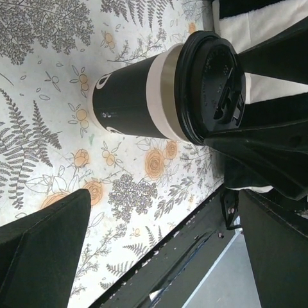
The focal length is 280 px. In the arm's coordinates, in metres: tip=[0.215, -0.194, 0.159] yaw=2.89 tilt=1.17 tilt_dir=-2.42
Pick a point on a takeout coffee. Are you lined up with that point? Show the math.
Takeout coffee: pixel (133, 103)
Spot straight below the gripper: (29, 176)
Gap right in the picture ≈ 0.053 m
Gap up in the picture ≈ 0.064 m
Picture right, in the arm's axes = (cos(yaw), sin(yaw)) = (cos(2.89), sin(2.89)) = (-0.969, 0.249)
Picture up, in the arm's axes = (-sin(yaw), cos(yaw)) = (-0.249, -0.969)
Move = gap right × picture right + gap up × picture up = 0.053 × (-0.969, 0.249) + 0.064 × (-0.249, -0.969) = (-0.067, -0.049) m
Goal = tip + move = (0.215, -0.194) + (-0.067, -0.049) = (0.148, -0.243) m
Length of the move = √((-0.067)² + (-0.049)²) = 0.083 m
Lined up (within 0.02 m)? 0.083 ≥ 0.02, so no
